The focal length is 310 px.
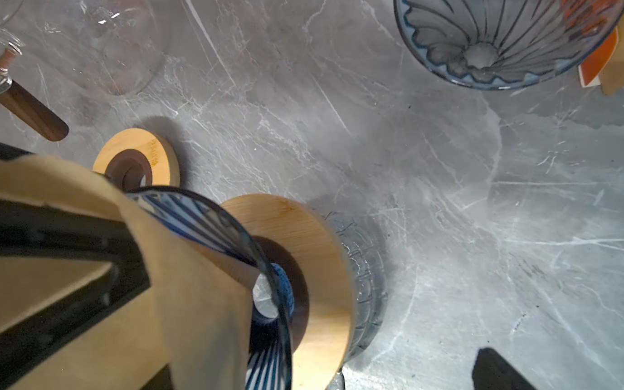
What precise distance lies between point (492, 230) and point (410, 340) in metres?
0.097

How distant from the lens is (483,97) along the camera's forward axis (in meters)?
0.217

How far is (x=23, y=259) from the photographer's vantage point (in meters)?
0.077

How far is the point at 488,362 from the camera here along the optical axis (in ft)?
0.272

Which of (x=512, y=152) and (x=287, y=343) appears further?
(x=512, y=152)

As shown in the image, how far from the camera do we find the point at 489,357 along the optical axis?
82 millimetres

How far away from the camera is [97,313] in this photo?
91mm

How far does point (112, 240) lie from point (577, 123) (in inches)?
10.49

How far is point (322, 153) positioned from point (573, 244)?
0.193m

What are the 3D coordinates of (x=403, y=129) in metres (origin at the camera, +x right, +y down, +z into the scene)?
(0.074, -0.050, 0.238)

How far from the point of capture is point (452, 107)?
8.87 inches

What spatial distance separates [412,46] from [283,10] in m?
0.176

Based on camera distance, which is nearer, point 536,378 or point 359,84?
point 536,378

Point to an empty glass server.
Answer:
(95,25)

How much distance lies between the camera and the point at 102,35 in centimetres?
37.6

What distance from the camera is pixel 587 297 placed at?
185 millimetres

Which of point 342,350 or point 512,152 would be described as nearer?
point 342,350

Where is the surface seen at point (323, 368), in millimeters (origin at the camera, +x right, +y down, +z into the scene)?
(6, 72, 137)
